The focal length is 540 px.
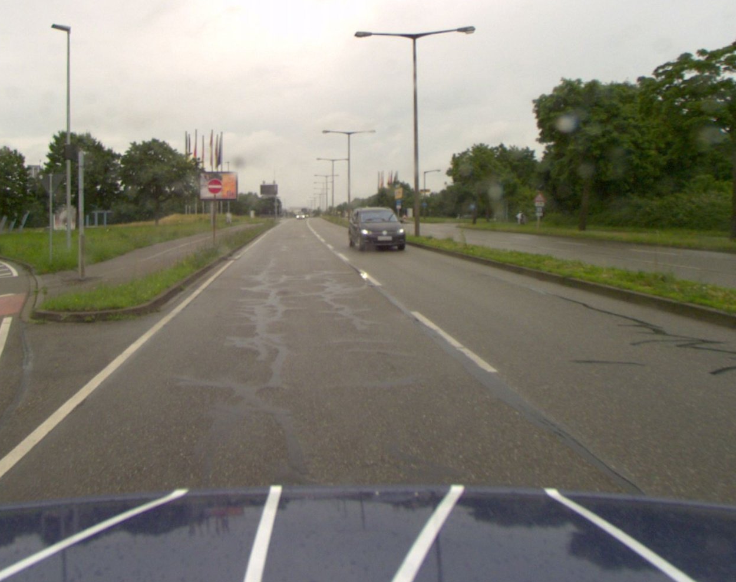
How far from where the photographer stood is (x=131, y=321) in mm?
7877

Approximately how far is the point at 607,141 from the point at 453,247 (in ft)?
62.9

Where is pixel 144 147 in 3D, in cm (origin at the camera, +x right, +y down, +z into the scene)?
(-3153, -1977, 6901)

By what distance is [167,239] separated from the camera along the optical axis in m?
27.4

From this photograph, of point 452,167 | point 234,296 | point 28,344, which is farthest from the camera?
point 452,167

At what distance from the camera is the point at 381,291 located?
11337 millimetres

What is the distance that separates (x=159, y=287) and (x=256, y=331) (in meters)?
3.84

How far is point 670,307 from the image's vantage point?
8693 mm

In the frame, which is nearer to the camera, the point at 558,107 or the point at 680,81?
the point at 680,81

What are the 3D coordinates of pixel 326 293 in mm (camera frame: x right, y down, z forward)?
(-962, 30, 11158)

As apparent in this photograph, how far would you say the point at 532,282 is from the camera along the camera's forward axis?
12.4 metres

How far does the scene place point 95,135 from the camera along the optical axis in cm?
6583

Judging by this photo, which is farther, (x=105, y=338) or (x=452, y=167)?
(x=452, y=167)

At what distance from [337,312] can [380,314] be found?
0.74m

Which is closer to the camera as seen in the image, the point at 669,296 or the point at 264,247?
the point at 669,296

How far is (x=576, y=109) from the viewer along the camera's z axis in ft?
114

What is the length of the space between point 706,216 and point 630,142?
22.6ft

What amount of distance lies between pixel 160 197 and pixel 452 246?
64143mm

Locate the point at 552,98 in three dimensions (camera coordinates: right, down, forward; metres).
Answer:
(11.34, -12.30, 35.26)

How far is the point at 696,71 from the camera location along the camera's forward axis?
2539cm

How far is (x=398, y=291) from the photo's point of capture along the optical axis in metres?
11.3

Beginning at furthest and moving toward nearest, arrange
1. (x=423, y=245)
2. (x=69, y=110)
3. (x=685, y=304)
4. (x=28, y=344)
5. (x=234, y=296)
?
1. (x=423, y=245)
2. (x=69, y=110)
3. (x=234, y=296)
4. (x=685, y=304)
5. (x=28, y=344)

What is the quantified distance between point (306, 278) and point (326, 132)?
1820 inches
